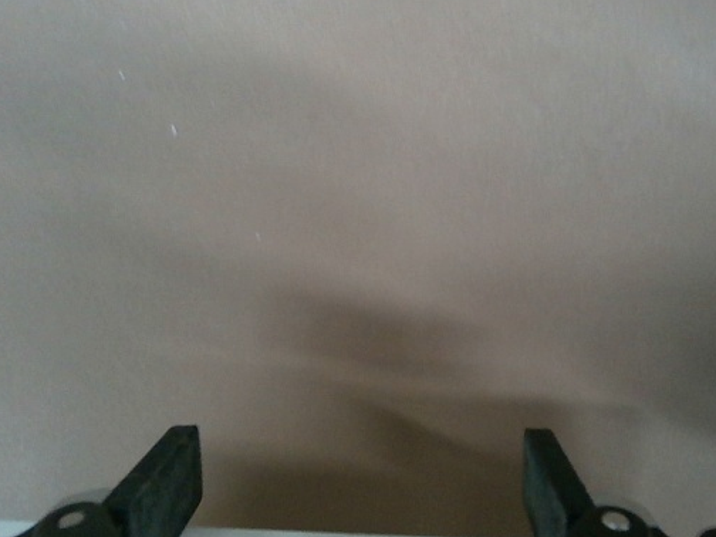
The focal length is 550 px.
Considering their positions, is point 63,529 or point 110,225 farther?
point 110,225

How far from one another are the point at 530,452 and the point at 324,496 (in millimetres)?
120

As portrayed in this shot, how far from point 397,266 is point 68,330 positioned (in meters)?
0.133

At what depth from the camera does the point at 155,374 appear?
22.7 cm

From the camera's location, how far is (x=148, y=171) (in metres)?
0.203

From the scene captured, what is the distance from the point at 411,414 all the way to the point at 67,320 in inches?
5.53

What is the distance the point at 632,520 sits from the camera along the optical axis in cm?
10.3

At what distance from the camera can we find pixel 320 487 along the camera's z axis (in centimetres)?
23.4

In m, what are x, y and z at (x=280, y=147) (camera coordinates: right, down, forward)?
(-0.027, -0.043, 0.196)

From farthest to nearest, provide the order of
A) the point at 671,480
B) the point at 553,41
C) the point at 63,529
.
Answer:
the point at 671,480 > the point at 553,41 > the point at 63,529

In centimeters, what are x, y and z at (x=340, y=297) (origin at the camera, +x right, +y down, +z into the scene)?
(-0.6, 1.1, 20.9)

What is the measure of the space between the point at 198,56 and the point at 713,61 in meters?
0.173

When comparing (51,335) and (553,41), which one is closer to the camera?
(553,41)

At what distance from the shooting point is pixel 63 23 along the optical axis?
19.2 centimetres

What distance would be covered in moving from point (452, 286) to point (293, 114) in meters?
0.084

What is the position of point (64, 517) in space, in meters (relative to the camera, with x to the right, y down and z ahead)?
(-0.055, 0.047, 0.109)

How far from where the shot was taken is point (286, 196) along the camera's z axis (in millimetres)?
200

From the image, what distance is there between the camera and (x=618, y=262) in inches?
7.61

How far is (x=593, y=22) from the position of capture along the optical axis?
172mm

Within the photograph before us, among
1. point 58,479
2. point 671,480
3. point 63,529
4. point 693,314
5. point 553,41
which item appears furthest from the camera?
point 58,479

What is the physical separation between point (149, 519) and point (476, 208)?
135mm

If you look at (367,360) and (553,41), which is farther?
(367,360)

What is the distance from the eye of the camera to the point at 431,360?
21.2 centimetres
